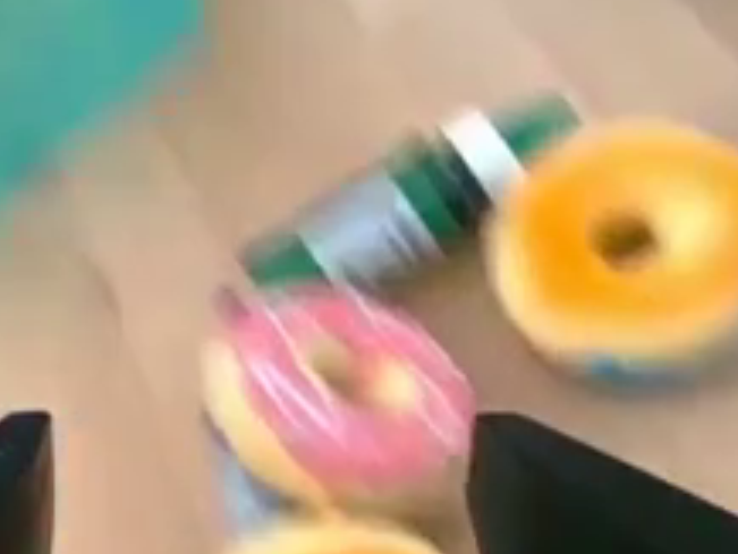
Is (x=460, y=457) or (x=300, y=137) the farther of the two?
(x=300, y=137)

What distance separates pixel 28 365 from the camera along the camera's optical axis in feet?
1.429

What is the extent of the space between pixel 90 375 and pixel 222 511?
84 millimetres

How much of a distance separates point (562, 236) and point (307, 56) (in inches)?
6.00

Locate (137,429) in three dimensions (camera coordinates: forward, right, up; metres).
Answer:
(0.405, -0.087, -0.057)

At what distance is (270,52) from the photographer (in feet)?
1.531

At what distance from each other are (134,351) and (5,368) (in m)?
0.062

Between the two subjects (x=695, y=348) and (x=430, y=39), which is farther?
(x=430, y=39)

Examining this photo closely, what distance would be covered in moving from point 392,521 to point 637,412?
83 mm

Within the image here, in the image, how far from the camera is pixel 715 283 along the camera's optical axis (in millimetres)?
332

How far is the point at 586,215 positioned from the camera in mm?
359

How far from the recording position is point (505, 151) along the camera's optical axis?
1.239 feet

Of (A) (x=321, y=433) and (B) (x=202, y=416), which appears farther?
(B) (x=202, y=416)

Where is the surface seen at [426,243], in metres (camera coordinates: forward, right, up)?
(0.380, 0.018, 0.011)

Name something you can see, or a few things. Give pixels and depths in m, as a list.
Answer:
- pink donut (338, 389): 0.342 m

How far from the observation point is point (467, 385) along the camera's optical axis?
1.170ft

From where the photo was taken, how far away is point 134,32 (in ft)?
1.530

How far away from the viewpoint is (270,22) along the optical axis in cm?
47.5
